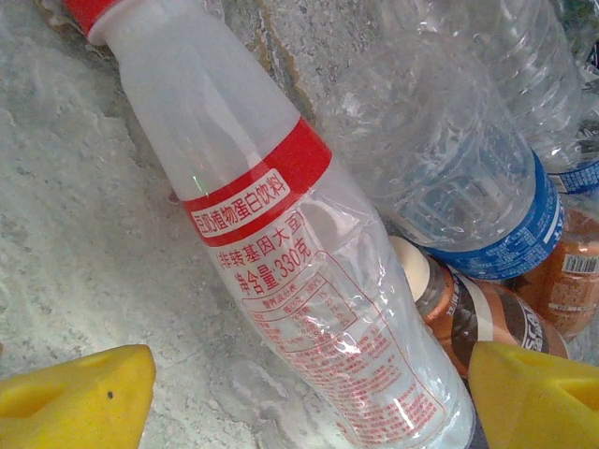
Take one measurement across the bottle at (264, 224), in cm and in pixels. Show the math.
True span ≈ 4.7 cm
Edge pixels: (210, 256), (348, 176)
Span in pixels = √((348 - 210)² + (256 - 176)²) = 160 px
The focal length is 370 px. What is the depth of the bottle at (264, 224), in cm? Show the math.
Depth = focal length · true span / span in pixels = 370 · 4.7 / 160 = 10.9 cm
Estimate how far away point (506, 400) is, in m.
0.076
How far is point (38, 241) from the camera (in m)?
0.100
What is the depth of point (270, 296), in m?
0.099
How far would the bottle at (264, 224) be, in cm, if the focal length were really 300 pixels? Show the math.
Depth = focal length · true span / span in pixels = 300 · 4.7 / 160 = 8.8 cm
